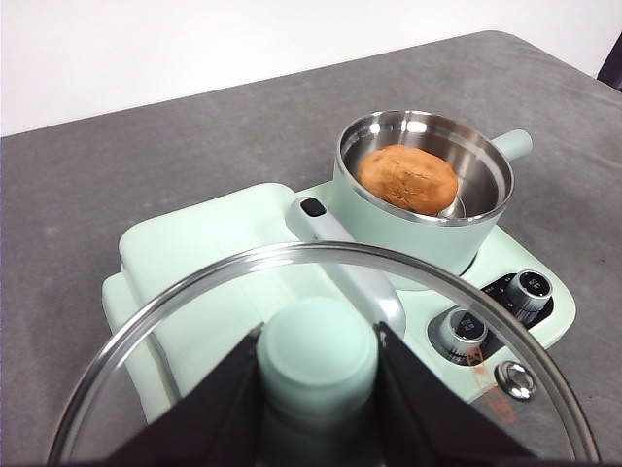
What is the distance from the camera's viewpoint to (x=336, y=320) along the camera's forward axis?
0.11 m

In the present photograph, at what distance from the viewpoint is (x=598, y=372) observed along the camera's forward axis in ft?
1.40

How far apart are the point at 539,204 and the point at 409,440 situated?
0.59m

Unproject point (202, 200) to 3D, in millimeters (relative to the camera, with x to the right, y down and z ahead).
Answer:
(-139, -40, 530)

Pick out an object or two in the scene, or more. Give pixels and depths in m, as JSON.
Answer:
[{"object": "potato", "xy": [407, 177], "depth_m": 0.394}]

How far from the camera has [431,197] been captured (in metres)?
0.39

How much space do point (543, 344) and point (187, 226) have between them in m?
0.32

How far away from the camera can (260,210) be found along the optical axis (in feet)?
1.35

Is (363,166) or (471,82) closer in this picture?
(363,166)

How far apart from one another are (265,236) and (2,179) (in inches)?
14.31

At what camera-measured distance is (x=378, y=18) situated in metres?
0.79

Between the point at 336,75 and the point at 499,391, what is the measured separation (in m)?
0.60

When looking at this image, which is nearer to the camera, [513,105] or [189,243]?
[189,243]

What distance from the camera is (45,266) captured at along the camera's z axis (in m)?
0.45

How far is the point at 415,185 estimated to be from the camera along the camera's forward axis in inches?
15.47

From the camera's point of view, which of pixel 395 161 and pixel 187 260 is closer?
pixel 187 260

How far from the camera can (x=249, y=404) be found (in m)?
0.09

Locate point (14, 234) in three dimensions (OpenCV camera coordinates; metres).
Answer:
(-0.323, 0.001, 0.471)
